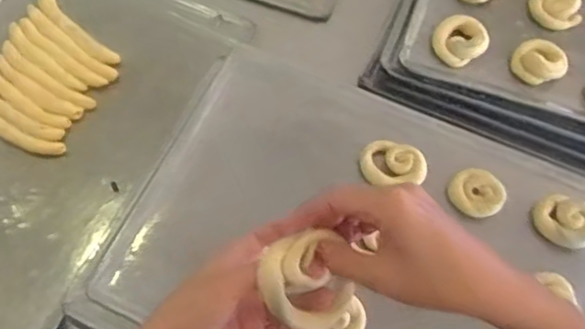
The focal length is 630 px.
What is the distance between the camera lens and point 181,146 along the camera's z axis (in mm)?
649

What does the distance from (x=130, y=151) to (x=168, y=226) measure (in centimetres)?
12.6

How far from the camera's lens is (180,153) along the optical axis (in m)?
0.646

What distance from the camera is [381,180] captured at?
650 millimetres

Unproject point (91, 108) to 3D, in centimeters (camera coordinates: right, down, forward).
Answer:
(-23.3, -6.5, 70.8)

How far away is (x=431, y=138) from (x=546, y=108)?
4.78 inches

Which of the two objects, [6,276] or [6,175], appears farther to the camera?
[6,175]

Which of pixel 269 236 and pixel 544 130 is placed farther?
pixel 544 130

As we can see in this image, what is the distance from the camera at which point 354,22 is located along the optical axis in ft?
2.651

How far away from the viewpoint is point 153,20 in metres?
0.771

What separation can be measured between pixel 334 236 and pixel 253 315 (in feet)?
0.287

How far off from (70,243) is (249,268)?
27.7 cm

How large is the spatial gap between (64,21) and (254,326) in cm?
48.4

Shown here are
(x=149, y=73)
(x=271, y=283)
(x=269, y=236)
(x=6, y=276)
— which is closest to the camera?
(x=271, y=283)

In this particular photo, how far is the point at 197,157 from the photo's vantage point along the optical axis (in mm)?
646

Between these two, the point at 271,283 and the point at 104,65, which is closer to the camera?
the point at 271,283

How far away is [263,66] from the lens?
0.724m

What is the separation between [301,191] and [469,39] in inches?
10.01

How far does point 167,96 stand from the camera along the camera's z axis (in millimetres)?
730

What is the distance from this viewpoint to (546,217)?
2.101ft

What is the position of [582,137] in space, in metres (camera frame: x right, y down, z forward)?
(0.307, -0.028, 0.704)

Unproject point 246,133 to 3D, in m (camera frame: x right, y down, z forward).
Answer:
(-0.050, -0.033, 0.669)

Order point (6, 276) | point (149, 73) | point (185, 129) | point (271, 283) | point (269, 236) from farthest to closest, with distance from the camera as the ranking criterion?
point (149, 73) > point (185, 129) > point (6, 276) > point (269, 236) > point (271, 283)
